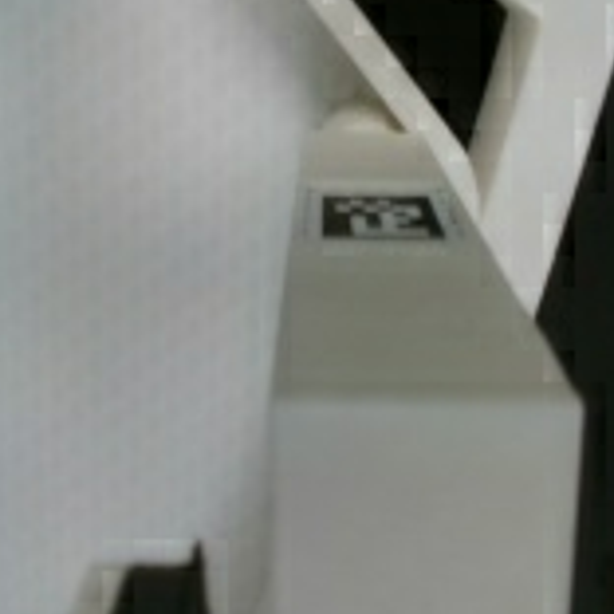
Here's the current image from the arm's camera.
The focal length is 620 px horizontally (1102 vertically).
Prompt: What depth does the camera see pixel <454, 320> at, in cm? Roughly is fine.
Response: about 7cm

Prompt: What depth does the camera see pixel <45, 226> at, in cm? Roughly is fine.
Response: about 19cm

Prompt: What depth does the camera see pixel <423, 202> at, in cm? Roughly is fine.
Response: about 11cm

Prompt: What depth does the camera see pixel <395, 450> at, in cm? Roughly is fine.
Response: about 6cm

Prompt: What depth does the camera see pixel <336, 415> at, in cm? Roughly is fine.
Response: about 6cm

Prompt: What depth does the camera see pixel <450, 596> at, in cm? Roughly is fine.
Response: about 6cm

